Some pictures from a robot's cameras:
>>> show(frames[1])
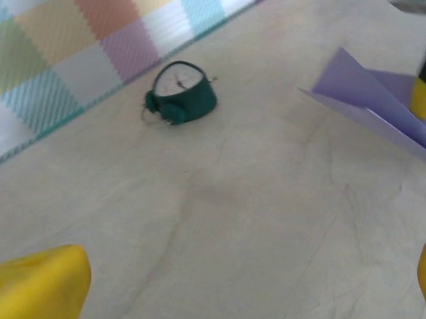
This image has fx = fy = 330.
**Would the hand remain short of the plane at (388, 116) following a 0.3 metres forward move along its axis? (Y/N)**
N

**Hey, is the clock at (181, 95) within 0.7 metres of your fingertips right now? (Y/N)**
Y

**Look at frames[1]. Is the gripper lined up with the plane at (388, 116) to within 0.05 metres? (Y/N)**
N

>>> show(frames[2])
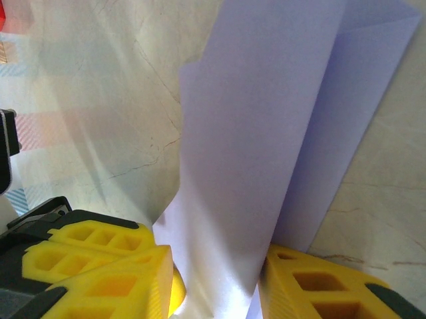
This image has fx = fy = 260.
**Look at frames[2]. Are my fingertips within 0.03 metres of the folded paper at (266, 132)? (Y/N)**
N

